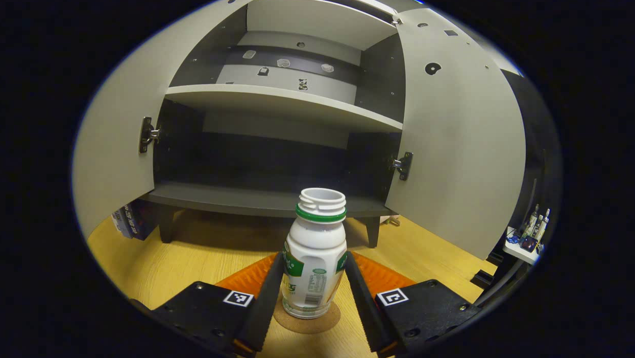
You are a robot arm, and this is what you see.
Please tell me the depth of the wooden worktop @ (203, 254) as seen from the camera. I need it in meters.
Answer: Around 0.226 m.
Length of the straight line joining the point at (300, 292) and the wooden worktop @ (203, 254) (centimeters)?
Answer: Around 24.0 cm.
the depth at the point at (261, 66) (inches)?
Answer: Around 15.6 in.
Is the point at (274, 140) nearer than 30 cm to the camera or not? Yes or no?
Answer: No.
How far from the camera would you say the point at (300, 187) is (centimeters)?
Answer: Around 41.4 cm.
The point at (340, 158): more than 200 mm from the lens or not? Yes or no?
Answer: Yes.
